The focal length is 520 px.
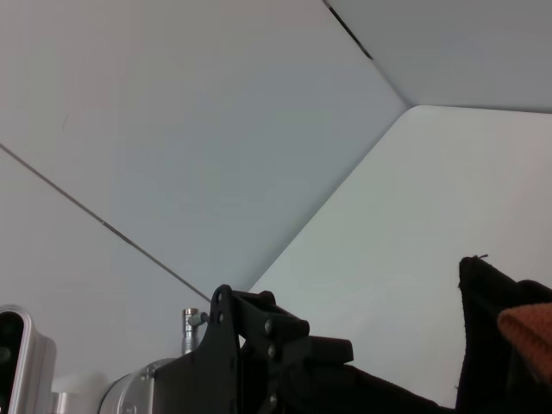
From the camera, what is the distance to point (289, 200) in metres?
0.748

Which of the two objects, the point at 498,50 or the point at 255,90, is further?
the point at 255,90

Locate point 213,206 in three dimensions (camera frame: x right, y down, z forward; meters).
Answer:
(-0.093, -0.002, 0.707)

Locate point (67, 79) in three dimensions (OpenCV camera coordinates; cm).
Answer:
(-24.4, -14.7, 60.1)

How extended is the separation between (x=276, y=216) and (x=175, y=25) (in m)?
0.284

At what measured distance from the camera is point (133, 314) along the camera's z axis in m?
0.699

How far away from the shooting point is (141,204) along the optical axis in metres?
0.669

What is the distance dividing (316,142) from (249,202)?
5.05 inches

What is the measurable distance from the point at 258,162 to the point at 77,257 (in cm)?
26.2

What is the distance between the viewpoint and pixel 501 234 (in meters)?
0.478

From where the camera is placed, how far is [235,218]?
2.370 ft

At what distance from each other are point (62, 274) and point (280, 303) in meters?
0.273

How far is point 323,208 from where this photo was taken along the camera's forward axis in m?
0.741

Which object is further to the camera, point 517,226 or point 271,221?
point 271,221

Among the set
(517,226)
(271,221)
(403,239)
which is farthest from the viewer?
(271,221)

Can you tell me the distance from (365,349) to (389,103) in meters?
0.397

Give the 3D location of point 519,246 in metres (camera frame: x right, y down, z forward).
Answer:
(0.205, 0.033, 0.455)

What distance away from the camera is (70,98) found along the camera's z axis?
607 mm

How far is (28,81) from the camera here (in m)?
0.586

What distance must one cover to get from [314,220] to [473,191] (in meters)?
0.250

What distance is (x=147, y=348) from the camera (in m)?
0.718

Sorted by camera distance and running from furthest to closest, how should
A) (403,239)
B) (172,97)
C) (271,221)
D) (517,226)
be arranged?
(271,221), (172,97), (403,239), (517,226)

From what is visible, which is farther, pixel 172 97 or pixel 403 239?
pixel 172 97
